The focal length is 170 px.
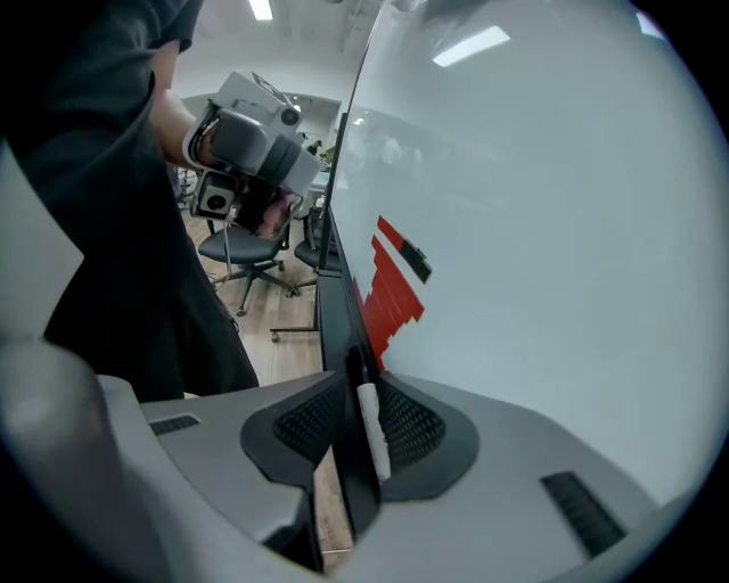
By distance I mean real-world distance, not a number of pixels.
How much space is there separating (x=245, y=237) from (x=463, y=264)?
131.7 cm

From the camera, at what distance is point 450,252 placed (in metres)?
0.081

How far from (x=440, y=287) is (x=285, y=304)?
134.0 centimetres

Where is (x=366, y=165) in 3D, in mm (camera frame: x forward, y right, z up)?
(211, 0, 175)

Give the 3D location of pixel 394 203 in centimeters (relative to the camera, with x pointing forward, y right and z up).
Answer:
(13.5, 2.4, 7.4)

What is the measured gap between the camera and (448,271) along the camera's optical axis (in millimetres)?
83

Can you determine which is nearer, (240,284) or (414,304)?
(414,304)

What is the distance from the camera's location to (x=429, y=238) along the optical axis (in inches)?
3.77

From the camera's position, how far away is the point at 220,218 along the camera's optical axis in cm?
13.7

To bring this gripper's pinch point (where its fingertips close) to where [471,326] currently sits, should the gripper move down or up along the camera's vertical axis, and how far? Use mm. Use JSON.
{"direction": "up", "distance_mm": 37}

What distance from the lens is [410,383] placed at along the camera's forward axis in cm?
8.7

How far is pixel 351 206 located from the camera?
0.889 feet

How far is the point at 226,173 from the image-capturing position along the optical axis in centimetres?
11.2

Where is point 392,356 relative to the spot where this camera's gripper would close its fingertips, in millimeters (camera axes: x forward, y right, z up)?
(23, 28, 1)

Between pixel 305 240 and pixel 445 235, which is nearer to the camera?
pixel 445 235

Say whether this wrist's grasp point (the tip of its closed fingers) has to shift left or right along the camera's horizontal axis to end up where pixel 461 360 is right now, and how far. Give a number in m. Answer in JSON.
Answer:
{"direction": "right", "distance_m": 0.052}

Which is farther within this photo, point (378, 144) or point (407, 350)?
point (378, 144)

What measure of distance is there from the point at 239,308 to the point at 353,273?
120.3cm

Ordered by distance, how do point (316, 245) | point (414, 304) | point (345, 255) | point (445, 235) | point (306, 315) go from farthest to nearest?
1. point (306, 315)
2. point (316, 245)
3. point (345, 255)
4. point (414, 304)
5. point (445, 235)

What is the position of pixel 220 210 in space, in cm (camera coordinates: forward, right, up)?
(12.7, -13.9, 7.7)

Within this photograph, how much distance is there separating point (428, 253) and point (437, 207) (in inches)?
1.06

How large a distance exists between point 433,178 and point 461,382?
114 millimetres

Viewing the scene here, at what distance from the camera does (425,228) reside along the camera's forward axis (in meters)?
0.099

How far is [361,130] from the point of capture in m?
0.245

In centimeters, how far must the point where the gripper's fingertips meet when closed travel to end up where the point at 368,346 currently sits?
6.5

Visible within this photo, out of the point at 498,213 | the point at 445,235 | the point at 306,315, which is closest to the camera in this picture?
the point at 498,213

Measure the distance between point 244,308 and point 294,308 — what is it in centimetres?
37.5
